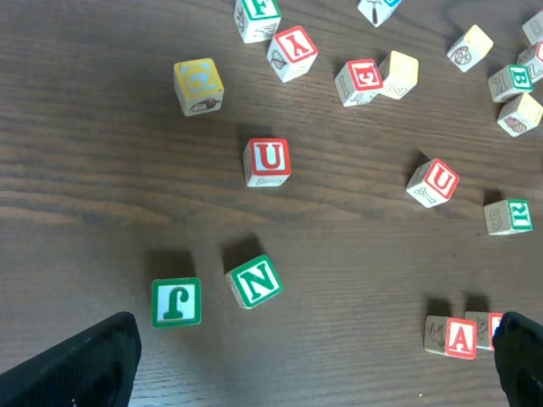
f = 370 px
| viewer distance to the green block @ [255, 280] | 10 inches |
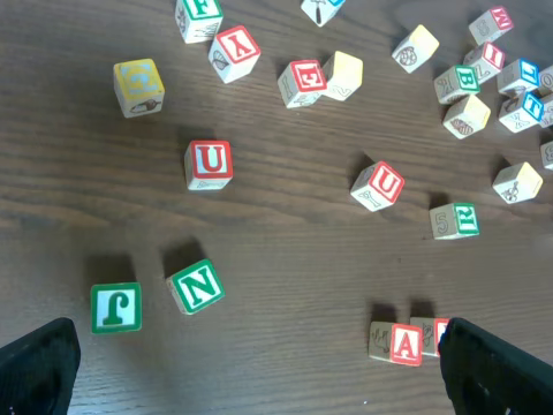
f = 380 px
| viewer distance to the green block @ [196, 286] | 10 inches |
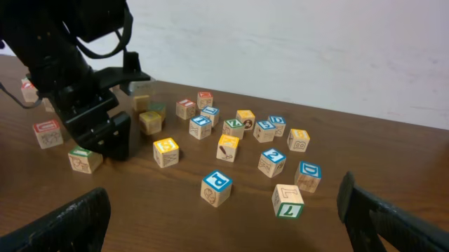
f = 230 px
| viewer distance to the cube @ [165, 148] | 13 inches |
